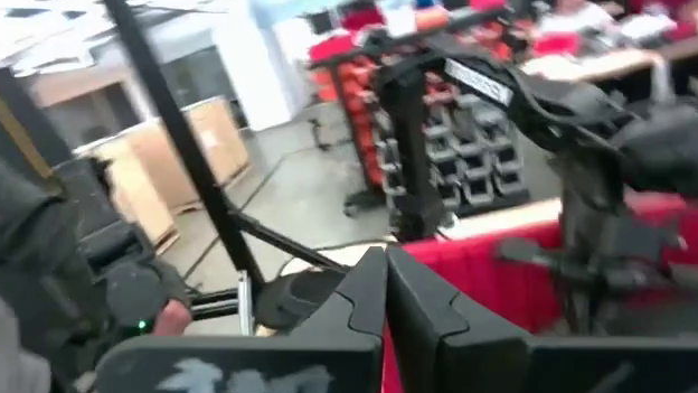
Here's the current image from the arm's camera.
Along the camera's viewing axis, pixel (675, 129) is 12.3 inches out.
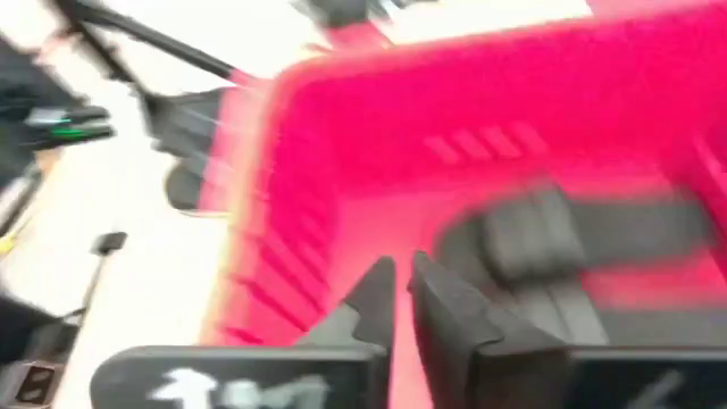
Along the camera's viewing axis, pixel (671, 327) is 11.8 inches out.
